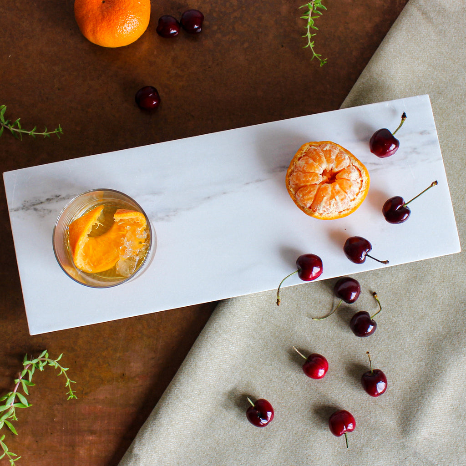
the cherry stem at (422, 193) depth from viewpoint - 0.479 m.
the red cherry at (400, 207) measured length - 0.052 m.
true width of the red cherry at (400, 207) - 0.022 m.
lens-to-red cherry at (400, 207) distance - 0.476 m.
